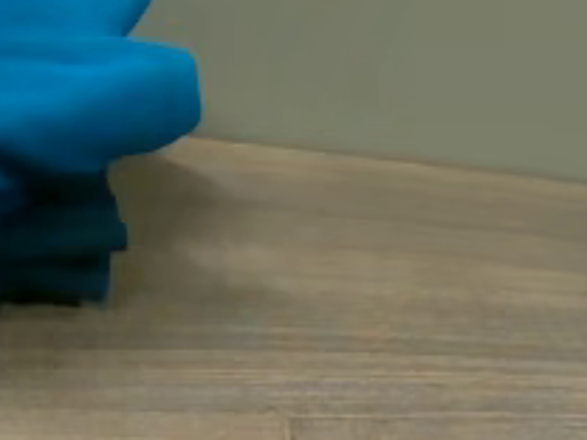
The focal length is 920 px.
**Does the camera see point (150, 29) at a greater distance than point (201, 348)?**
Yes.

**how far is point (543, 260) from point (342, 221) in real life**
About 5.0 inches.

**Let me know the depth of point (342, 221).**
About 21.9 inches.

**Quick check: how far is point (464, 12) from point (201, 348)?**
About 11.9 inches.

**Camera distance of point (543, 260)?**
About 21.8 inches.

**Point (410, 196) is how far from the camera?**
About 23.8 inches.

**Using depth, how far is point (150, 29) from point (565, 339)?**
About 12.5 inches.

